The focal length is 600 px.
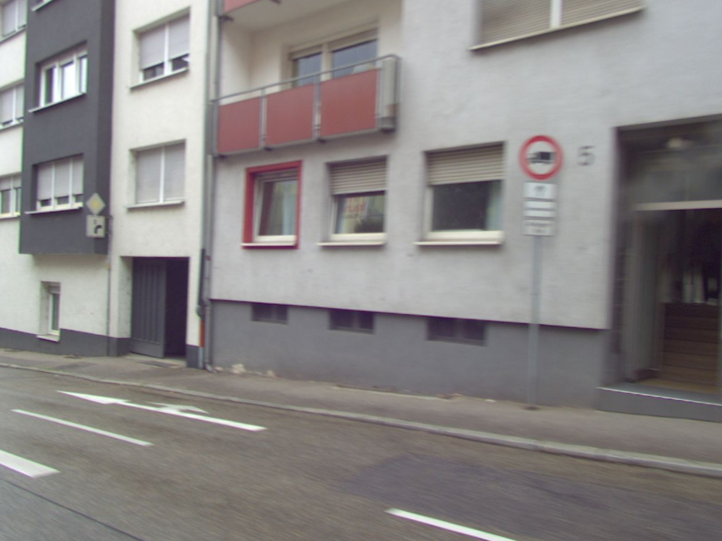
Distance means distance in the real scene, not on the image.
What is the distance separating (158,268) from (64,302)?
3856 millimetres

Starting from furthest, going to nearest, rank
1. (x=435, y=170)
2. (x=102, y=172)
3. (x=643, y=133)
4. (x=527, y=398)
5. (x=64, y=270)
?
(x=64, y=270)
(x=102, y=172)
(x=435, y=170)
(x=527, y=398)
(x=643, y=133)

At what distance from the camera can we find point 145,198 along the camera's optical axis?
14.0 m

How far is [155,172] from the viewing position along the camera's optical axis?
1383 centimetres

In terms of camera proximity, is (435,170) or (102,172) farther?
(102,172)

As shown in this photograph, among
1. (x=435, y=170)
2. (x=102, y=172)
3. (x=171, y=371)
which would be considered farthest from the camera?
(x=102, y=172)

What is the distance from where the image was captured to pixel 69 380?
40.8 feet

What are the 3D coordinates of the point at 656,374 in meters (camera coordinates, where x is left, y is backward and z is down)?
(-4.29, -9.25, 1.49)

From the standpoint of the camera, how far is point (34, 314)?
55.0 feet

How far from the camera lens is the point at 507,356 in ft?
28.1

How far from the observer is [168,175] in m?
13.5

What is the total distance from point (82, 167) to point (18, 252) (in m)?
3.84

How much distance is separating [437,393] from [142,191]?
8.87m

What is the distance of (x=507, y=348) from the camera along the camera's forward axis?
28.1ft

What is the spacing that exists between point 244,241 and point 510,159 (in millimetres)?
5427

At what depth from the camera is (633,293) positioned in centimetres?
842

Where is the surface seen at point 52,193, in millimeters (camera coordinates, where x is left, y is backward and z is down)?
(8461, -15928, -2054)

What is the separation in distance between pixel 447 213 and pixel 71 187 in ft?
34.3

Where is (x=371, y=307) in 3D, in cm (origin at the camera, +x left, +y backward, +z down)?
(-16, -989, 59)

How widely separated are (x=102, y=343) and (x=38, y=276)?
3.93 metres

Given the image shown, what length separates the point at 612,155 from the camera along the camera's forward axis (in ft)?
25.9

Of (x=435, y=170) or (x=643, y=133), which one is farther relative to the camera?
(x=435, y=170)

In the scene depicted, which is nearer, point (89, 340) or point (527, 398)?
point (527, 398)
